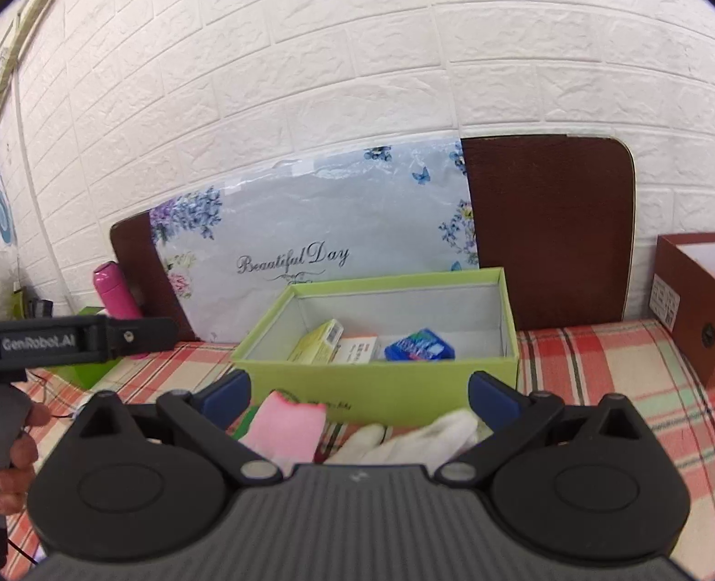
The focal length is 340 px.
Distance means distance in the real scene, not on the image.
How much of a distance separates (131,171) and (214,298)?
0.913 ft

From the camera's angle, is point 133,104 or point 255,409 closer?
point 255,409

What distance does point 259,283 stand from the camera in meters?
0.475

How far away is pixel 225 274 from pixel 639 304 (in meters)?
0.607

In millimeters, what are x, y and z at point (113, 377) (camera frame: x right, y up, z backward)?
(-460, -164, -506)

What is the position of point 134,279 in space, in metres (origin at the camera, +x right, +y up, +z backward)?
(-0.435, 0.022, -0.562)

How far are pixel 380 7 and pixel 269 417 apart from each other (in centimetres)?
44.9

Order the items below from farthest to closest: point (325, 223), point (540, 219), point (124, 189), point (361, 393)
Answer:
point (124, 189) > point (325, 223) > point (540, 219) > point (361, 393)

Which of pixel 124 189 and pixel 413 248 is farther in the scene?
pixel 124 189

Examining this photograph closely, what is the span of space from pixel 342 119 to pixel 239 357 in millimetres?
295

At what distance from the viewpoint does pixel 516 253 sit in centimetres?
36.5

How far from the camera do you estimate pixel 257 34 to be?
0.329 m

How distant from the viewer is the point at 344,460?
265mm

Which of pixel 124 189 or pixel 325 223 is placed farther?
pixel 124 189

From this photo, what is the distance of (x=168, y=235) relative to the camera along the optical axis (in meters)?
0.478

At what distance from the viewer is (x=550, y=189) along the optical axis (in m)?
0.321

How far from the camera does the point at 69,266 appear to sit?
0.656m

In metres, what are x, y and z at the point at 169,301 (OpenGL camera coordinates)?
(-0.341, -0.021, -0.550)

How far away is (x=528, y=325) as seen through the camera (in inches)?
15.83

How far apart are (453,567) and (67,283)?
1.060m

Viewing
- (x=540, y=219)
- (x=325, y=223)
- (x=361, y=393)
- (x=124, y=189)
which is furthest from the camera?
(x=124, y=189)

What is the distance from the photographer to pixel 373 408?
31.0 cm

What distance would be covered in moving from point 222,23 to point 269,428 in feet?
1.631
